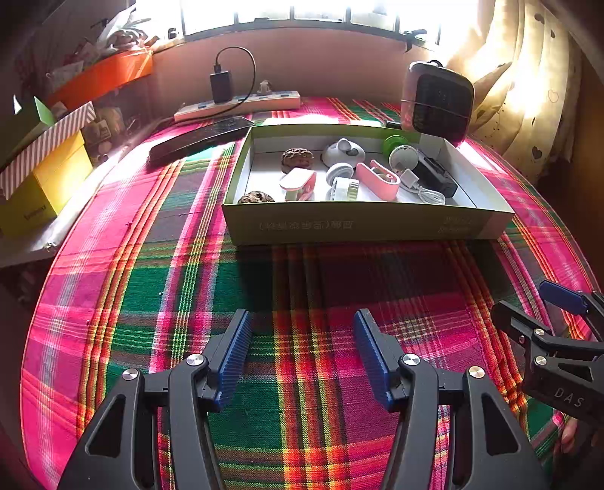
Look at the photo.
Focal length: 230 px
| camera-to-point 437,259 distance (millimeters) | 152 |
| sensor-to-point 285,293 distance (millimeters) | 137 |
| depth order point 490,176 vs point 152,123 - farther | point 152,123 |
